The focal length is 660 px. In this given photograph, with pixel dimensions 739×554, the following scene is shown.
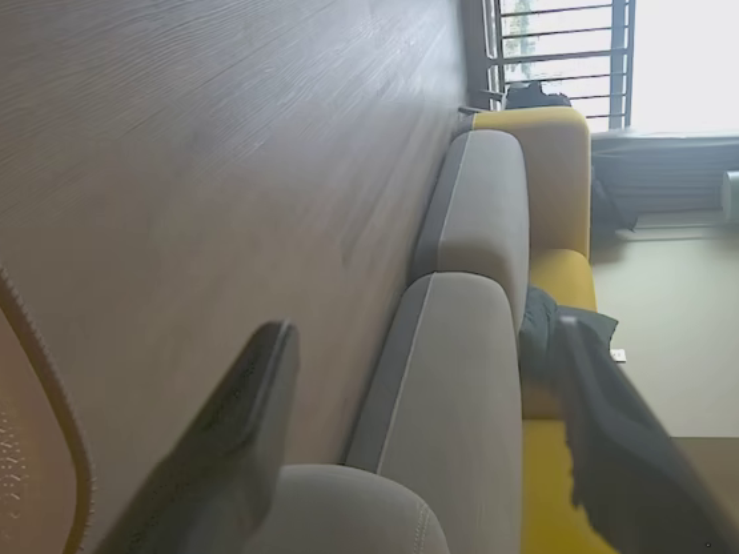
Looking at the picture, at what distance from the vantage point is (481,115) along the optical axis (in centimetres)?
287.0

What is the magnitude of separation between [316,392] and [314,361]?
6.1 centimetres

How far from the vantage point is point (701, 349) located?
265.6 centimetres

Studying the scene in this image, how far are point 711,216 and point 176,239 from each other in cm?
337.6

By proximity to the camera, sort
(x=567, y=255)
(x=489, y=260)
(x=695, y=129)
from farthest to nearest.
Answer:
1. (x=695, y=129)
2. (x=567, y=255)
3. (x=489, y=260)

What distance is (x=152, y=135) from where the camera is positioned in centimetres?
81.5

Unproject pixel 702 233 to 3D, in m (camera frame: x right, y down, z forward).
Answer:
(1.777, -0.232, 3.344)

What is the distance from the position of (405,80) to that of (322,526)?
63.18 inches

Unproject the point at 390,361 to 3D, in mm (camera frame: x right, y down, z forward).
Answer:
(51, 202, 1584)

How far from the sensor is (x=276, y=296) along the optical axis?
1.151 m

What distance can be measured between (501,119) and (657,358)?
1.227 meters

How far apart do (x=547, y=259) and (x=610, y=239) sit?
808mm

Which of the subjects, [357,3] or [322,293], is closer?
[322,293]

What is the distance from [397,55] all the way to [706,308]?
6.180 ft

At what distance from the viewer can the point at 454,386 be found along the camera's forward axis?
1460mm

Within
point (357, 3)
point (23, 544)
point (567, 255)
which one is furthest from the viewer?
point (567, 255)

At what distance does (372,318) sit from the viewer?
1.649 m

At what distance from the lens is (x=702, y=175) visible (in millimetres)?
3420

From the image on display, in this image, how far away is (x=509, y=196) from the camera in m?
2.244

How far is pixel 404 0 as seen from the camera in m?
2.043

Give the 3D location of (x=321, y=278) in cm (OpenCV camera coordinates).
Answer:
(-9.6, 0.3, 134.8)

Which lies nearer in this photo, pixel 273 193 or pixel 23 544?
pixel 23 544

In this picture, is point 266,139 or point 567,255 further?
point 567,255
